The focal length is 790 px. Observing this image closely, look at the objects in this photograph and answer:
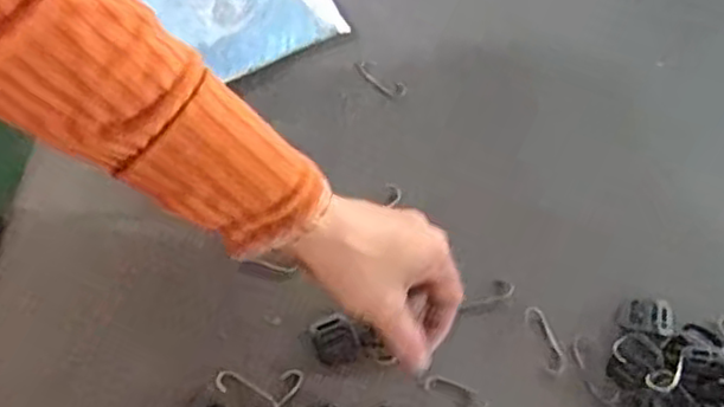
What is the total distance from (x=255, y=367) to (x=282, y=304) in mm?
43

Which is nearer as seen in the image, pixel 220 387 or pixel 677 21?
pixel 220 387

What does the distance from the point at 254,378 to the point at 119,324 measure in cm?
9.4

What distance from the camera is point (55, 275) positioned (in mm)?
518

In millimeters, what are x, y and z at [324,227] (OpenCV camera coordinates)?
(-18, 12, 386)

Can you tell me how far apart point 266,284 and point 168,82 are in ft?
0.639

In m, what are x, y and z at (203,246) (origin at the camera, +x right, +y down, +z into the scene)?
(-0.104, 0.029, 0.527)

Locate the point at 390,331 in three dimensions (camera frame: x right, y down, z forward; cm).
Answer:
(1.5, 6.9, 42.2)

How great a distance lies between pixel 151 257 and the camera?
0.526m

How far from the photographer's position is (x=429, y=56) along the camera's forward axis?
2.020ft

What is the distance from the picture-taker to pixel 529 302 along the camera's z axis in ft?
1.644

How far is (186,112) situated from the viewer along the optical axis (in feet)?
1.161

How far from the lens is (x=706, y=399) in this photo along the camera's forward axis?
460mm

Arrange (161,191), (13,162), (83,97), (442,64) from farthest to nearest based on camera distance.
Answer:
(13,162) → (442,64) → (161,191) → (83,97)

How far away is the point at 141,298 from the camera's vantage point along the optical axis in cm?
51.4

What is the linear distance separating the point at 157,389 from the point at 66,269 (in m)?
0.102

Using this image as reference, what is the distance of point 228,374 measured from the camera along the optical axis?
48.6 cm

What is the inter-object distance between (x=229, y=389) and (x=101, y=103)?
211 millimetres

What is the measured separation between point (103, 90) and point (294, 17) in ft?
0.881

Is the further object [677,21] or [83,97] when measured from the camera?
[677,21]

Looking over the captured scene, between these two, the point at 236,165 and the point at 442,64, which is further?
the point at 442,64

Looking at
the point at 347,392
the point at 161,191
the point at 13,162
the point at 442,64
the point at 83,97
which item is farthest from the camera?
the point at 13,162

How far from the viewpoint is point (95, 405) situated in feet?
1.573
